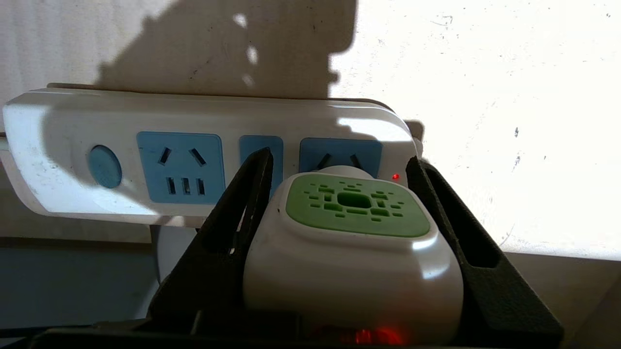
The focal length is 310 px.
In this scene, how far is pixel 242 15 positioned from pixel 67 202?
0.117 metres

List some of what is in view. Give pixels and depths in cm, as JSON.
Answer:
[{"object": "white power strip", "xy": [63, 120], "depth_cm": 12.6}]

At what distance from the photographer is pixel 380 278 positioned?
6.7 centimetres

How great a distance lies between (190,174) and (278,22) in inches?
2.92

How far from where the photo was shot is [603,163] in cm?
16.5

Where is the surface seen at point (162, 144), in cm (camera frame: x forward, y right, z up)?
(12.9, -6.1, 1.3)

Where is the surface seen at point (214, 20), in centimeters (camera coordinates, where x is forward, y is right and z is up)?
(13.0, -4.0, 6.5)

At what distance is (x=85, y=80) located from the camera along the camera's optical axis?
14.3 centimetres

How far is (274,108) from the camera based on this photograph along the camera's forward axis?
0.128m

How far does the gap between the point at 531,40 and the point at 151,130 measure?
6.51 inches

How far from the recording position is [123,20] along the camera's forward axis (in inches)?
5.12

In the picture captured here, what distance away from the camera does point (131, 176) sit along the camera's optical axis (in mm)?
137

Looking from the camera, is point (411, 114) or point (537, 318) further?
point (411, 114)

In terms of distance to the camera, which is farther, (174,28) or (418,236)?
(174,28)

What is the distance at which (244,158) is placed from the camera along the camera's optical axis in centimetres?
13.2

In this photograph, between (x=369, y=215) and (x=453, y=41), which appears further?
(x=453, y=41)

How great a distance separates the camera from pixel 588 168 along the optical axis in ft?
0.547

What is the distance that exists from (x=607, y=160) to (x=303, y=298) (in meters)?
0.189
